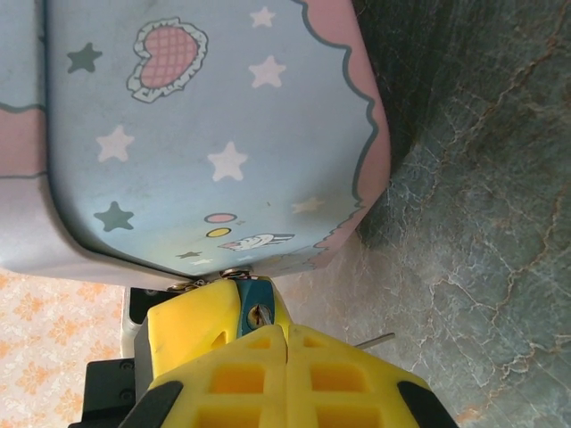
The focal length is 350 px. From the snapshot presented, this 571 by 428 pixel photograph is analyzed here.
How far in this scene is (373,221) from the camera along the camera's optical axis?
0.177 metres

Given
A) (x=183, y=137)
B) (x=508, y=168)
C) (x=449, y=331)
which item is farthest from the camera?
(x=449, y=331)

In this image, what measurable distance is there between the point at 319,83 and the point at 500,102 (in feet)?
0.189

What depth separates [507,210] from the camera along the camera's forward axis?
0.098 m

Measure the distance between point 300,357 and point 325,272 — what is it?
0.204 metres

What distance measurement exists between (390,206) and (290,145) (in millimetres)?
104

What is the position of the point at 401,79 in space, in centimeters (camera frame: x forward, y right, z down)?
(12.7, 4.1, -4.8)

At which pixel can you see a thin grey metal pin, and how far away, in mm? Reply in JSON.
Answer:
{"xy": [376, 339], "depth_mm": 210}

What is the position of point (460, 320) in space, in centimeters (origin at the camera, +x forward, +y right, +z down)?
(13.0, 6.5, 4.1)

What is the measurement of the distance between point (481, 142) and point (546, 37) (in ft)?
0.099

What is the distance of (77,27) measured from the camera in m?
0.063

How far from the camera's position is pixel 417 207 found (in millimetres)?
138

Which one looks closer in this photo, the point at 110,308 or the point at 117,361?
the point at 117,361

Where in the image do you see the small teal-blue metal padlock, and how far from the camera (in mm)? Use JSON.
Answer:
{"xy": [254, 308], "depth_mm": 113}

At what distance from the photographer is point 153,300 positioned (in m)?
0.188

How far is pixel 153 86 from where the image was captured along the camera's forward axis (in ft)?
0.203

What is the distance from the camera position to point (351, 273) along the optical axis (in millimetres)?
222

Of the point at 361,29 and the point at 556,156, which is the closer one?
the point at 556,156

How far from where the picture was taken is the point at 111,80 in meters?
0.062
